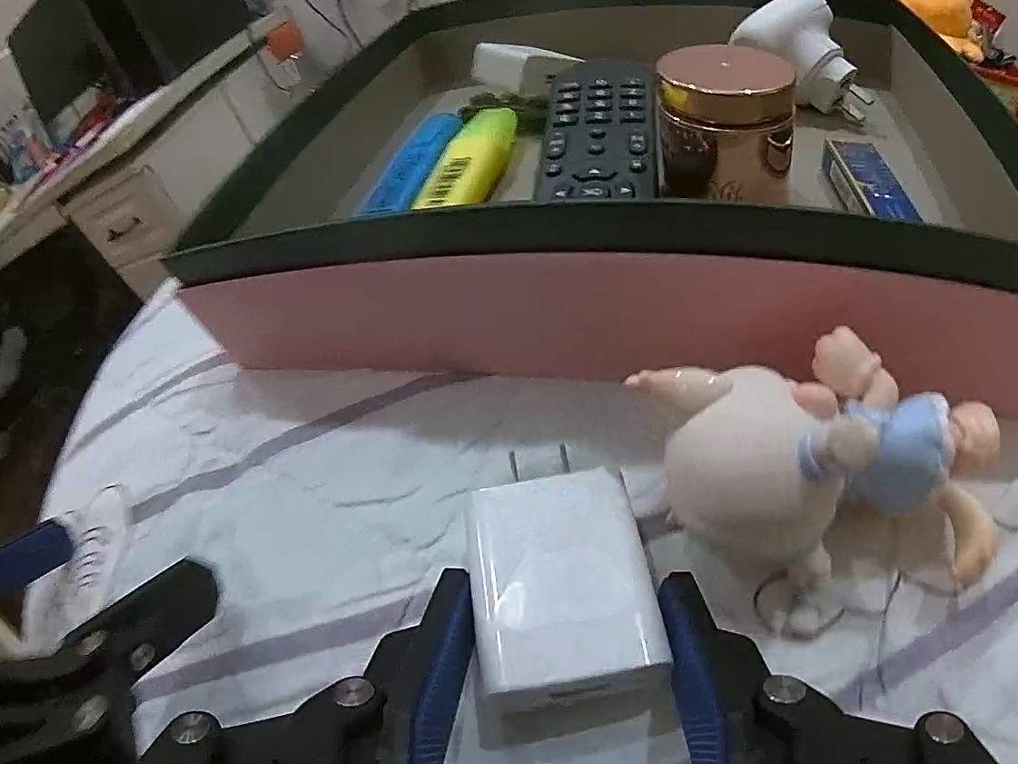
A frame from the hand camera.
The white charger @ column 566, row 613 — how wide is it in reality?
3.5 cm.

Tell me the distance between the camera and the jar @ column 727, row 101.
13.7 cm.

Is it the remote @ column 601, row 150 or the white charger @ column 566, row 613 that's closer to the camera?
The white charger.

